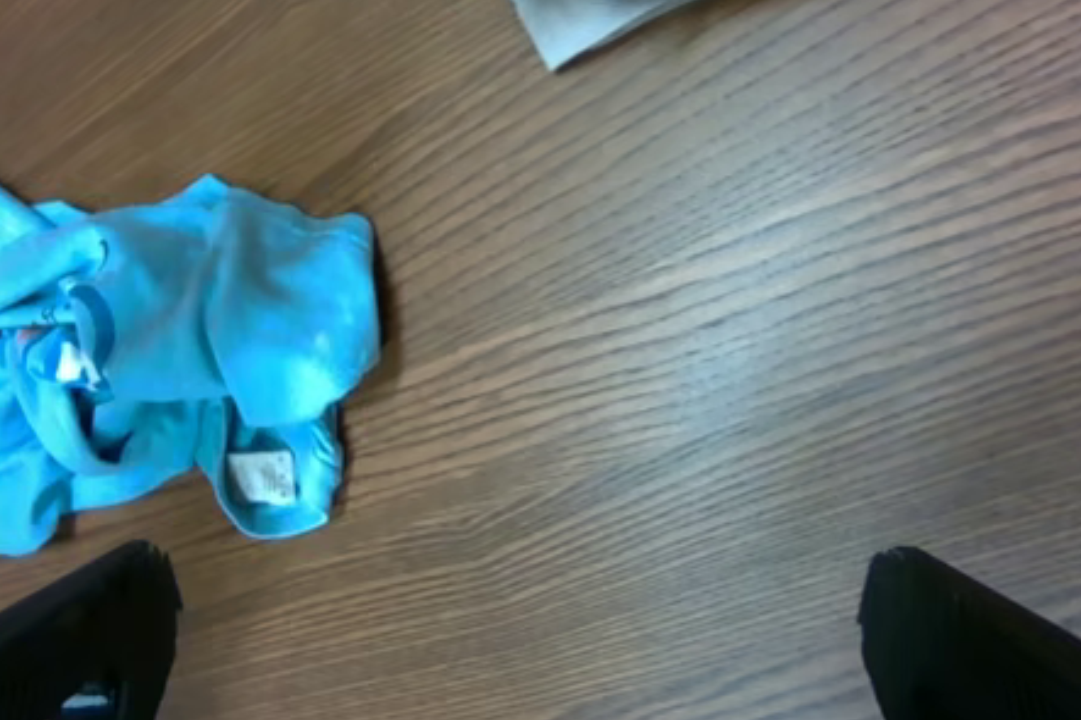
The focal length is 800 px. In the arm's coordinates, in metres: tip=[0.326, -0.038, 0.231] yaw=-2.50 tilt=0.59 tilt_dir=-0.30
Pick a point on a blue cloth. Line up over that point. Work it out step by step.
Blue cloth: at (13, 357)
Going straight down, the gripper lands at: (739, 404)
Offset right in the picture ≈ -0.371 m
Offset up in the picture ≈ 0.013 m
Picture right, in the arm's axes = (cos(yaw), sin(yaw)) = (cos(-2.50), sin(-2.50)) = (-0.801, -0.598)
Picture up, in the arm's axes = (-sin(yaw), cos(yaw)) = (0.598, -0.801)
Move = offset right × picture right + offset up × picture up = -0.371 × (-0.801, -0.598) + 0.013 × (0.598, -0.801) = (0.305, 0.211) m
Goal = tip + move = (0.326, -0.038) + (0.305, 0.211) = (0.631, 0.173) m
Length of the move = √(0.305² + 0.211²) = 0.371 m
Already lined up (within 0.02 m)? 0.371 ≥ 0.02, so no
